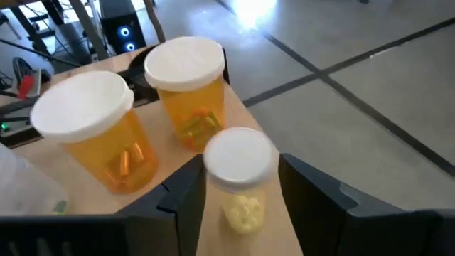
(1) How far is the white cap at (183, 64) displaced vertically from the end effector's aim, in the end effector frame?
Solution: Up by 4.2 cm
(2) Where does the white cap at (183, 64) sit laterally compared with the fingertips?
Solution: Left by 3.6 cm
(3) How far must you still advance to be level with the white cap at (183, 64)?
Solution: Approximately 4.3 cm
